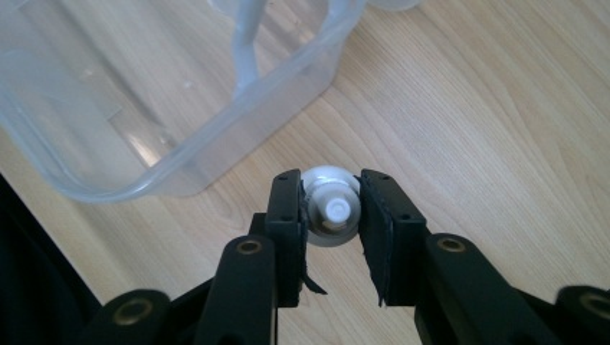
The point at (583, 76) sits 10.1 inches from the camera.
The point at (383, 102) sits 9.9 inches from the camera.
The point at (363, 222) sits 3.7 inches from the camera.
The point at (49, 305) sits 10.5 inches from the camera.
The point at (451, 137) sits 9.8 inches from the camera.
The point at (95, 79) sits 9.8 inches from the camera.
